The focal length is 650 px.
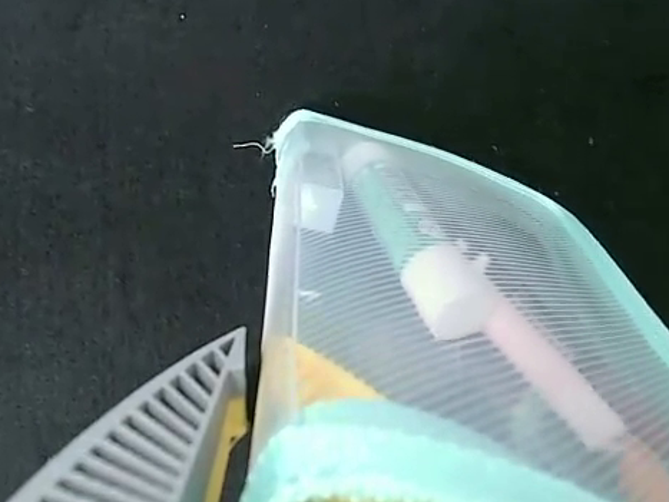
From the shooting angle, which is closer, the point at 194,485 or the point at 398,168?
the point at 194,485

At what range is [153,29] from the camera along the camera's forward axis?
256 millimetres

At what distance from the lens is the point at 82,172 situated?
260 millimetres

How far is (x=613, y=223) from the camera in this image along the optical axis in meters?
0.284

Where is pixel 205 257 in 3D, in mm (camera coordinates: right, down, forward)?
(-54, 3, 270)

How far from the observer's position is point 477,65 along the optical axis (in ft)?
0.885

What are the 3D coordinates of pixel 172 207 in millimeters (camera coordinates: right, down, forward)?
(-67, -18, 266)

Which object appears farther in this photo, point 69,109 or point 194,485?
point 69,109

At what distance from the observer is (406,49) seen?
0.266 m

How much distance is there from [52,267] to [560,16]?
0.760ft

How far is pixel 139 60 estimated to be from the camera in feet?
0.843

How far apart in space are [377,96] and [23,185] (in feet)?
0.490

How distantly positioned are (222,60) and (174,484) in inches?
7.99

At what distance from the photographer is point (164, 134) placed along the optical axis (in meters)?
0.262

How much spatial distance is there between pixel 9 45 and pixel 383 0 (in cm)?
15.0

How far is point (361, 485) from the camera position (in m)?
0.086
